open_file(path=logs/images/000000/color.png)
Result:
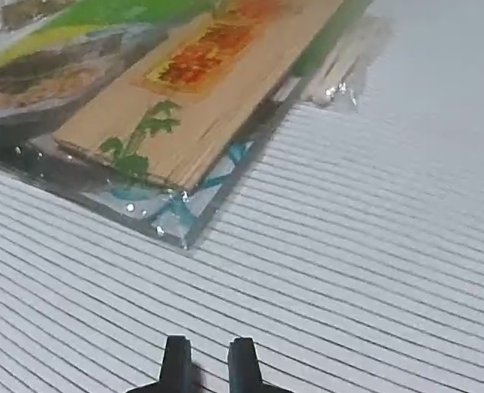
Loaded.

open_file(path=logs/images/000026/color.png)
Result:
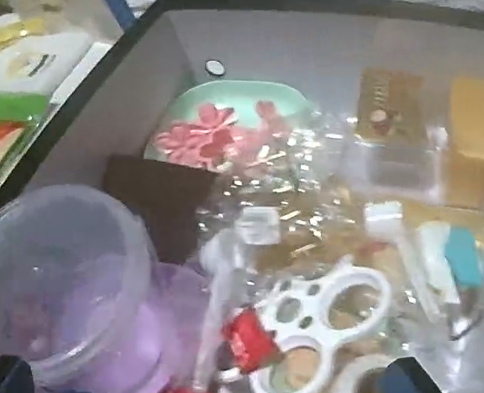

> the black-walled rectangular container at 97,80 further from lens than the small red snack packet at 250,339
Yes.
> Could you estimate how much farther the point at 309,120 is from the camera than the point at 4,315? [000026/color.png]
15 centimetres.
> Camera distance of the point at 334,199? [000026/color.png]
27 centimetres.
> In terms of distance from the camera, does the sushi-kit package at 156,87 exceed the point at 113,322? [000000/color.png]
Yes.
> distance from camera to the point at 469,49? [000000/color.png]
24 centimetres.
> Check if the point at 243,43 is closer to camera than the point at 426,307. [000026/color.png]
No.
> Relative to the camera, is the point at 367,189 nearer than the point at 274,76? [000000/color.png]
Yes.
